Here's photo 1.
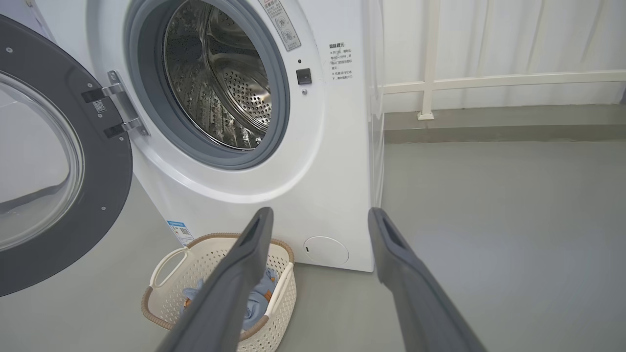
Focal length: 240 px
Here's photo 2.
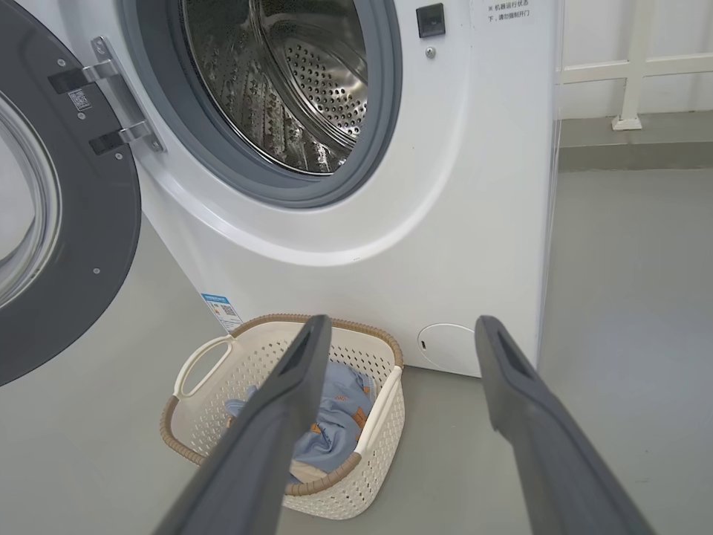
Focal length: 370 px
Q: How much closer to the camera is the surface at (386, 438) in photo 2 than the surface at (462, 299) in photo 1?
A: 6.7 cm
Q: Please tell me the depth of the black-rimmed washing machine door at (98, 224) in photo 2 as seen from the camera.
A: Approx. 44.9 cm
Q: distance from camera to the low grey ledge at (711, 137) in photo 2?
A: Approx. 70.8 cm
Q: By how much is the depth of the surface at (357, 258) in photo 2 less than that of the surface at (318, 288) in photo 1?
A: 8.9 cm
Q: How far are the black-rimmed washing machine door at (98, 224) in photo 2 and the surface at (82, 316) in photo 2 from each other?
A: Approx. 11.7 cm
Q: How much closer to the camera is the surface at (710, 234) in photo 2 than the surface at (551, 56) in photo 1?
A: 20.3 cm
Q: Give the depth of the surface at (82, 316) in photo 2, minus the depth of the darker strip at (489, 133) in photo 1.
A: -43.1 cm
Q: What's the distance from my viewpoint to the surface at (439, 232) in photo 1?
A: Approx. 61.1 cm
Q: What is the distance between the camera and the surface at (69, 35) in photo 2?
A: Approx. 41.3 cm
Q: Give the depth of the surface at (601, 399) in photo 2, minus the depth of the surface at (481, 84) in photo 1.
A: -47.3 cm
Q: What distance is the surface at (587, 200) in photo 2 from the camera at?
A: Approx. 78.7 cm
